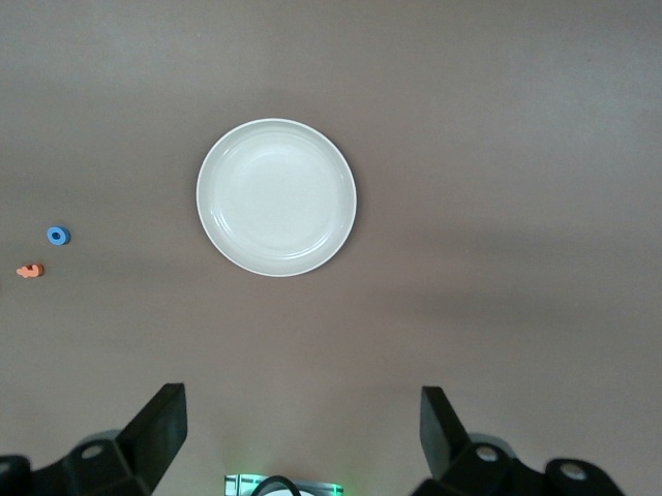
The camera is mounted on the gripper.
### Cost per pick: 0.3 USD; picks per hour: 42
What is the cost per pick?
The cost per pick is 0.3 USD.

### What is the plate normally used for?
serving food

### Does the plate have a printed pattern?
No, the plate is plain with no printed pattern.

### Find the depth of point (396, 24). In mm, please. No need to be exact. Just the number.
461

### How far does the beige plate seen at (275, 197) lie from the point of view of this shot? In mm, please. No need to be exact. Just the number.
517

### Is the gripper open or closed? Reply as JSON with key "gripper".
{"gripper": "open"}

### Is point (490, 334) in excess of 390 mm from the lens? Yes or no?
yes

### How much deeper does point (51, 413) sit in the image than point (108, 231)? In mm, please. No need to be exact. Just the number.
88

